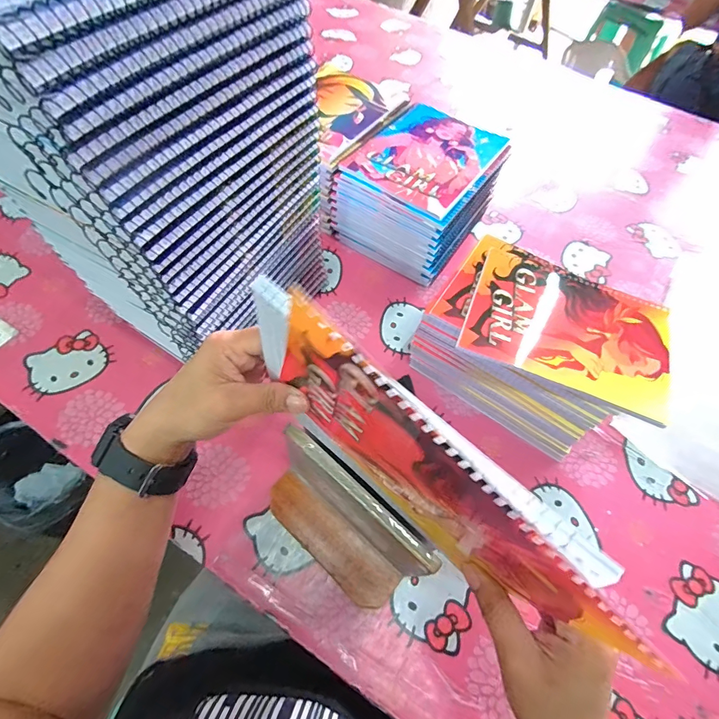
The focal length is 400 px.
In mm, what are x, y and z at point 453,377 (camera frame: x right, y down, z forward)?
(104, 20, 439)

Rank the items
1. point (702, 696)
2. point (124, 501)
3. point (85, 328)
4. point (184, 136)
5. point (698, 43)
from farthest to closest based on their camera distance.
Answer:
point (698, 43)
point (85, 328)
point (702, 696)
point (124, 501)
point (184, 136)

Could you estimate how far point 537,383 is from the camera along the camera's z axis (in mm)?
385

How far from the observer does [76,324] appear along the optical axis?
1.560ft

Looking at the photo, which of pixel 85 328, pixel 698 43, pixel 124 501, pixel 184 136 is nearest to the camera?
pixel 184 136

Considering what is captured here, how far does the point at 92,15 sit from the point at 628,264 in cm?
68.1

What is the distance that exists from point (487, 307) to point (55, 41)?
0.362 metres

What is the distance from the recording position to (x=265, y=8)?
0.242 m

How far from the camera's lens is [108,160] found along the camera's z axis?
0.200 metres

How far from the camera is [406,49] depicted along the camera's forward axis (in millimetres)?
921

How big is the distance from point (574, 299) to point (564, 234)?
26.7 centimetres

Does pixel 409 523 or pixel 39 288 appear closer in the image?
pixel 409 523

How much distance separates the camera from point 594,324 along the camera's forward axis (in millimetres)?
404

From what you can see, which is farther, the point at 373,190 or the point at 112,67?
the point at 373,190

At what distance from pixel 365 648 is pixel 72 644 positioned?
0.219m

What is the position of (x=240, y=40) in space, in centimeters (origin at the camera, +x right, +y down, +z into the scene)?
(-7.1, -19.1, 23.7)

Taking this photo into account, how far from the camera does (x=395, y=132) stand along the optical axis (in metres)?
0.532

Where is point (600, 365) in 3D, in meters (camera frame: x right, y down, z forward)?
(0.230, 0.006, 0.376)

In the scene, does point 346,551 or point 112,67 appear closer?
point 112,67

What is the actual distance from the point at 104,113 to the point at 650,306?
1.617 ft

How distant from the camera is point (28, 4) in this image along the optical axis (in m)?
0.153

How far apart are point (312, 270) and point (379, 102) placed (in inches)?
11.08

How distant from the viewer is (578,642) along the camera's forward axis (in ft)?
0.666
